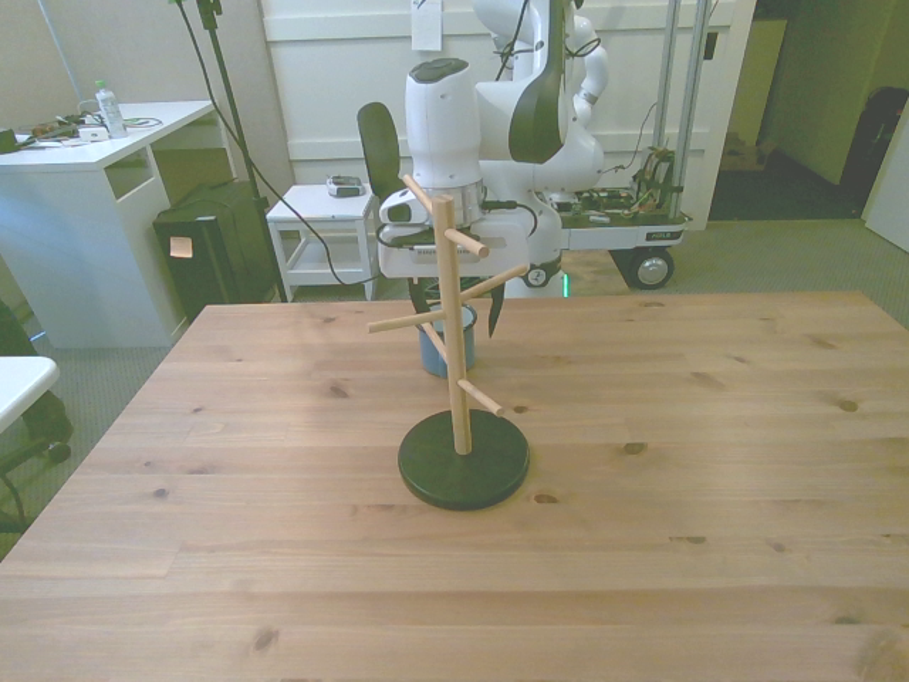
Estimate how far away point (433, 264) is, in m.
0.729
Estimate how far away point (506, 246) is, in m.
0.702
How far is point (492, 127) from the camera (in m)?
0.671
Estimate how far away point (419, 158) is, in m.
0.643
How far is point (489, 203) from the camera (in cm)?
69.0
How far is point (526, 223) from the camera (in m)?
0.697
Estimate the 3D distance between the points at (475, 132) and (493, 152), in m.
0.068
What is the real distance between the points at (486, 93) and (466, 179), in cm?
11.7
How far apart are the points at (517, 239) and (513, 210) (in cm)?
3.6
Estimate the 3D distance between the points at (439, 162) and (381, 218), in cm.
10.6
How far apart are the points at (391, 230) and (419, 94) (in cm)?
16.8
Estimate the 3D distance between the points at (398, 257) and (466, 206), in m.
0.122
